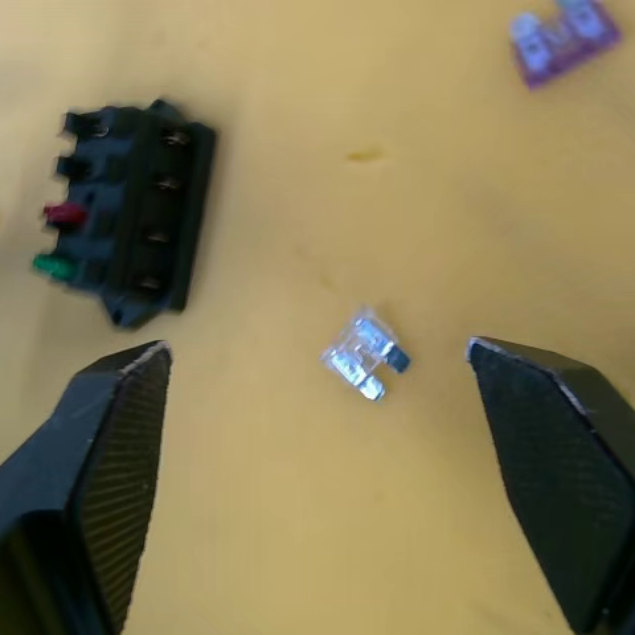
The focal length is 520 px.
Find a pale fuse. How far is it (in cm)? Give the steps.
Location: (363, 356)
Endpoints: (347, 381), (390, 330)
Apparent span = √((390 − 347)² + (381 − 330)²) = 67 px
Actual span ≈ 1.7 cm
Distance from the camera = focal length × actual span / apparent span = 520 × 1.7 / 67 = 13.2 cm
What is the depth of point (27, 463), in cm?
6.2
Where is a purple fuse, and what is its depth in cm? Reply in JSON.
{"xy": [564, 36], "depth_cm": 10.7}
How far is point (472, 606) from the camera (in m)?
0.091
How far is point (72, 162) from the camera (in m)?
0.175
